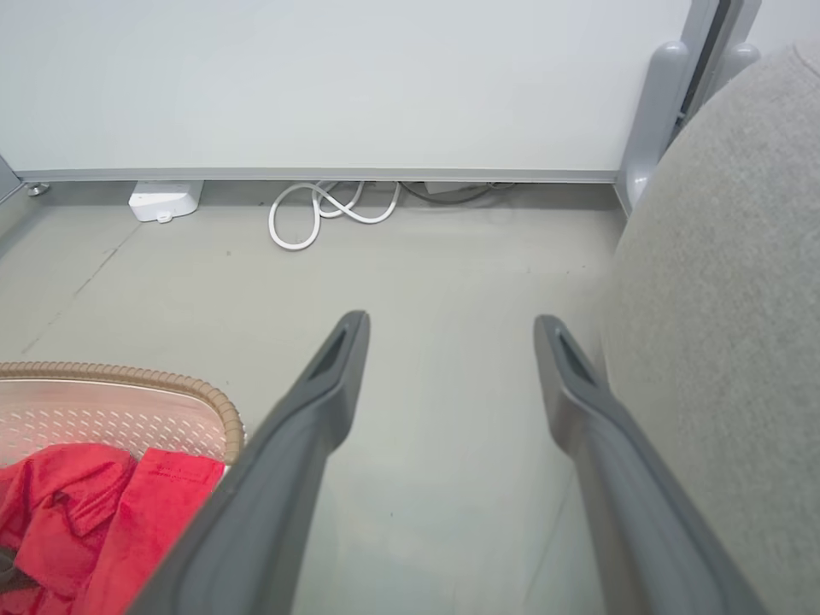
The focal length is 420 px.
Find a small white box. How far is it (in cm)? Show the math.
Location: (162, 200)
Edges: (128, 203), (198, 201)
Apparent size = √((198 − 128)² + (203 − 201)²) = 70 px
Real size ≈ 10.2 cm
Distance = focal length × real size / apparent size = 420 × 10.2 / 70 = 61.2 cm
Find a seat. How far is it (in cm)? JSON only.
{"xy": [807, 299], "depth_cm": 13.7}
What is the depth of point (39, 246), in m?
0.622
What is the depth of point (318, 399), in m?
0.077
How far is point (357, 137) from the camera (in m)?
0.554
